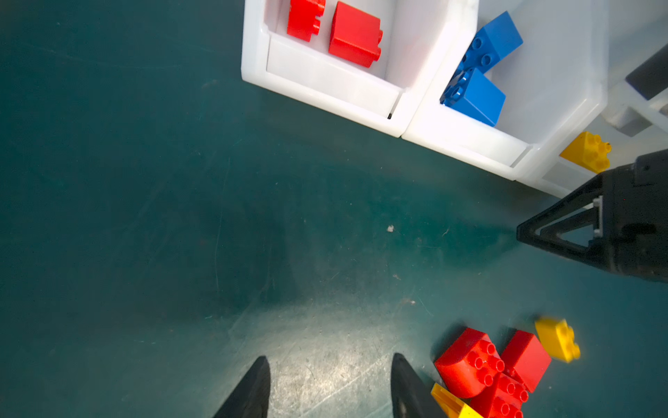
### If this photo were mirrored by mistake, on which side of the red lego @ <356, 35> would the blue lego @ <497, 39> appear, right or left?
Left

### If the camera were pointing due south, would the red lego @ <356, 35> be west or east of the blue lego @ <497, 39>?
East

